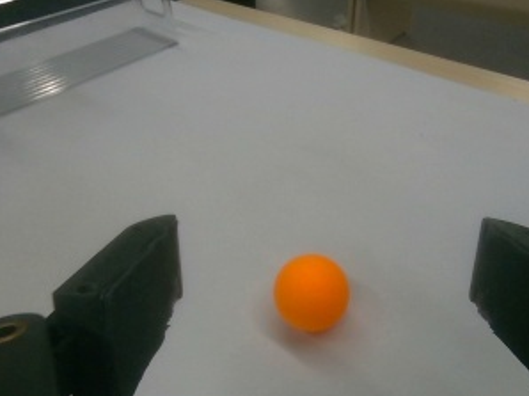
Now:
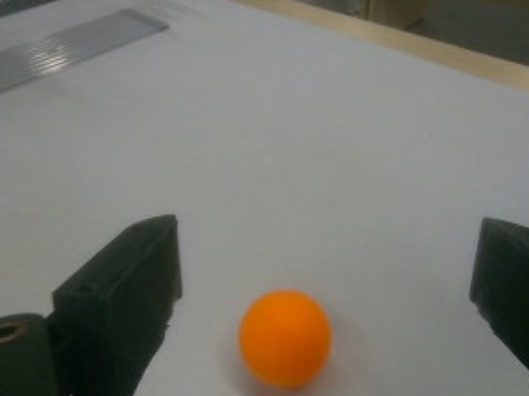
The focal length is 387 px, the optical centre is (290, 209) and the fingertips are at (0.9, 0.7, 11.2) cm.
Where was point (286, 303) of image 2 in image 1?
[312, 265]
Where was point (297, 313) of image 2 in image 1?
[322, 273]
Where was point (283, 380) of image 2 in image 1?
[310, 325]
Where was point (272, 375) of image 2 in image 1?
[301, 320]
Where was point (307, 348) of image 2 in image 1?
[331, 300]
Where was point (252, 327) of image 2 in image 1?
[285, 283]
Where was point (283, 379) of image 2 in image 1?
[310, 323]
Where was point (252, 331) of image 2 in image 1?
[285, 285]
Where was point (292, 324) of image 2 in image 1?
[318, 280]
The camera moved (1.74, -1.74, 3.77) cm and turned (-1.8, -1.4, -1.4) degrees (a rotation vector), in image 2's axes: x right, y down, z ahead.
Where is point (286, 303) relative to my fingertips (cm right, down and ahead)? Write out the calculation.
In image 1: (312, 265)
Lens distortion: small
With the camera's turn undone = (312, 265) rotated by (1.8, 1.4, 1.4) degrees = (320, 253)
Shift in y = 253 - 303 = -50 px
Pixels from centre = 253 - 209 = 44 px
Depth = (focal length * move down - pixels from centre * move ahead) / shift = (387 * (-1.74) - 44 * 3.77) / (-50) = (-673.38 - 165.88) / (-50) = -839.26 / (-50) = 16.8 cm
Right of the camera = (x - centre x) * depth / focal length = (286 - 290) * 16.8 / 387 = -0.2 cm
Down from the camera = (y - centre y) * depth / focal length = (303 - 209) * 16.8 / 387 = 4.1 cm
Offset = (right, down, depth) - fingertips = (-0.2, 4.1, 16.8) - (0.9, 0.7, 11.2) = (-1.1, 3.4, 5.6) cm
Between the fingers? no
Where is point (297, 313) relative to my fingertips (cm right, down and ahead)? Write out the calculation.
In image 1: (322, 273)
Lens distortion: small
With the camera's turn undone = (322, 273) rotated by (1.8, 1.4, 1.4) degrees = (330, 262)
Shift in y = 262 - 313 = -51 px
Pixels from centre = 262 - 209 = 53 px
Depth = (focal length * move down - pixels from centre * move ahead) / shift = (387 * (-1.74) - 53 * 3.77) / (-51) = (-673.38 - 199.81) / (-51) = -873.19 / (-51) = 17.1 cm
Right of the camera = (x - centre x) * depth / focal length = (297 - 290) * 17.1 / 387 = 0.3 cm
Down from the camera = (y - centre y) * depth / focal length = (313 - 209) * 17.1 / 387 = 4.6 cm
Offset = (right, down, depth) - fingertips = (0.3, 4.6, 17.1) - (0.9, 0.7, 11.2) = (-0.6, 3.9, 5.9) cm
Between the fingers? no
